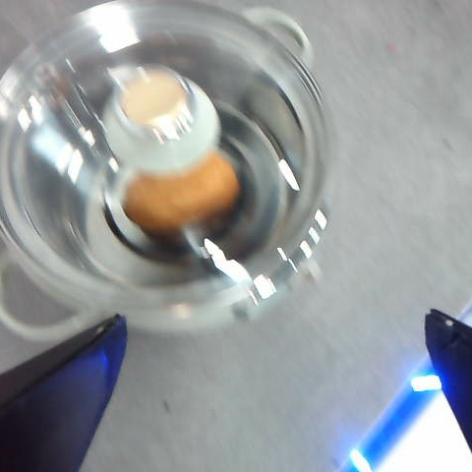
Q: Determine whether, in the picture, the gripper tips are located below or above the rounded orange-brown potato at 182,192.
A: below
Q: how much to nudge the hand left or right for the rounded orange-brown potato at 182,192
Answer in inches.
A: left: 3.0 inches
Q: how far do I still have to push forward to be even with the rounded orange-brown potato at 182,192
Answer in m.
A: approx. 0.237 meters
